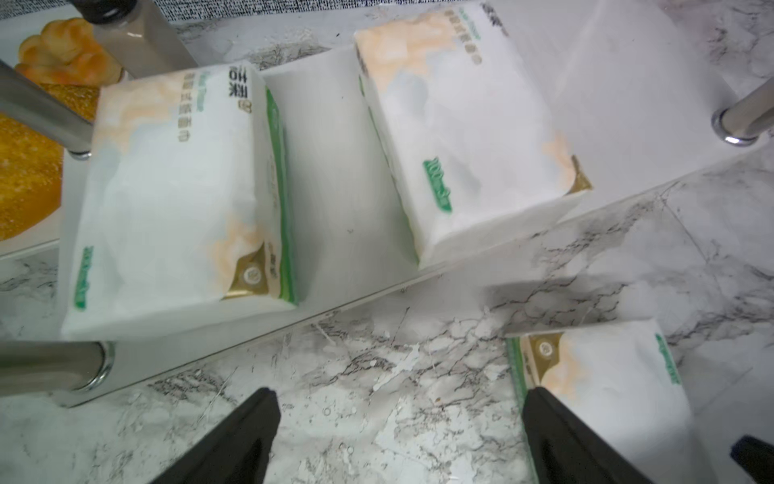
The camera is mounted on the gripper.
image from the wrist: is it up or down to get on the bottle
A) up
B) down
A
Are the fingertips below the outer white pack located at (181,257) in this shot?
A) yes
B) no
A
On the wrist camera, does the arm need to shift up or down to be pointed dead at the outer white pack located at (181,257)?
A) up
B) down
A
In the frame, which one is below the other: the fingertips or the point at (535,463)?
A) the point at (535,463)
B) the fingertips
A
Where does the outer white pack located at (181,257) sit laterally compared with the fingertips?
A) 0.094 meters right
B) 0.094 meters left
B
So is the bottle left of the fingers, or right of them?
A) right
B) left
B
